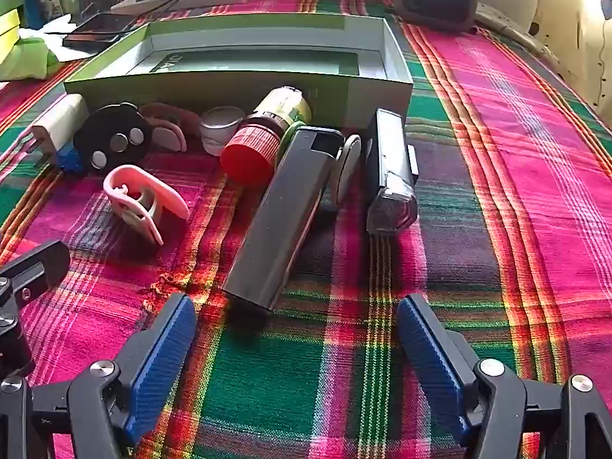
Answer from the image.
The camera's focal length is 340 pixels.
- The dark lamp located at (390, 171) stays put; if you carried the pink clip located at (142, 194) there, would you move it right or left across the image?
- right
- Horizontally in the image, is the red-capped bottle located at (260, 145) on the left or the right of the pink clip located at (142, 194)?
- right
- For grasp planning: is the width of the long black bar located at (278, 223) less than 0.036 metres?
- yep
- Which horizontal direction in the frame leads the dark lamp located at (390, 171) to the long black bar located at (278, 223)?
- left
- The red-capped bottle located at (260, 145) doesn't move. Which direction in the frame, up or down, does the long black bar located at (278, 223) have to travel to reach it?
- up
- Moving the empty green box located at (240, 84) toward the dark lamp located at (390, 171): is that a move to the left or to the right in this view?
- right
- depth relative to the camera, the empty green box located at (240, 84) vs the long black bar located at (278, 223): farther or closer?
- farther
